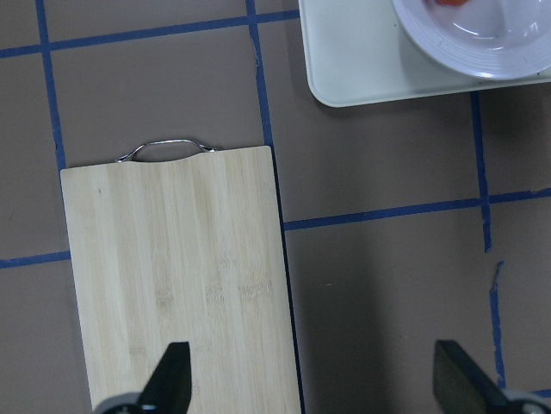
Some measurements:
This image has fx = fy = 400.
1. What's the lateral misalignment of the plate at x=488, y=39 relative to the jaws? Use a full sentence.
The side-to-side move that centers the gripper on the plate is 0.227 meters right.
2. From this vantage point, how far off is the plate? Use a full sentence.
The distance between the lens and the plate is 0.451 meters.
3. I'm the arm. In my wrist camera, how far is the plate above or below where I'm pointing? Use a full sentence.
The end-effector-frame vertical offset from the gripper line to the plate comes out to 0.218 meters up.
